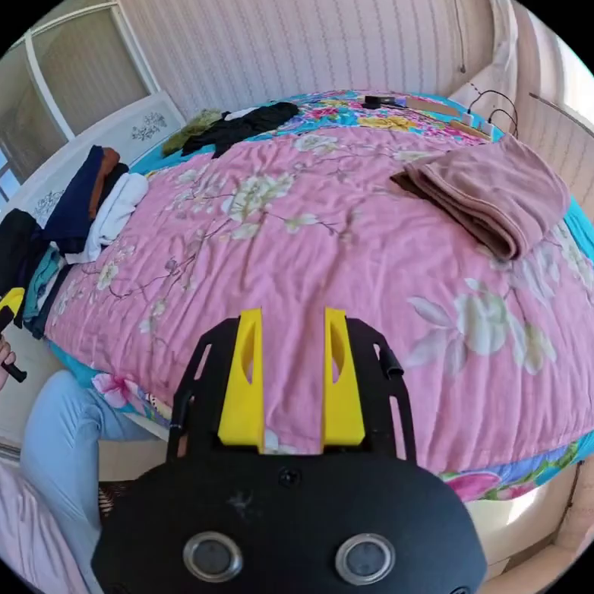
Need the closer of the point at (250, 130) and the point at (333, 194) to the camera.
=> The point at (333, 194).
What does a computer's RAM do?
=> RAM temporarily holds the data and programs a computer is actively using.
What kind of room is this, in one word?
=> Bedroom
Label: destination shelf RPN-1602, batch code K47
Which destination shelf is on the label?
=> The destination shelf is RPN-1602.
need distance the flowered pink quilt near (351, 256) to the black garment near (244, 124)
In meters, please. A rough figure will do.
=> Roughly 0.94 m.
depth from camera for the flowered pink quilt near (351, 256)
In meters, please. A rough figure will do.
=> Roughly 0.26 m.
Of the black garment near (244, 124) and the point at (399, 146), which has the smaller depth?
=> The point at (399, 146).
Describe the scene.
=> A black gripper points toward a large bed with a floral cover spread over it. Piles of dark and light clothes lie along the left side, and a folded mauve cloth rests on the right. Part of a person holding another gripper is visible at the left edge.
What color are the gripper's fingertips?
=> The gripper's fingertips are yellow.
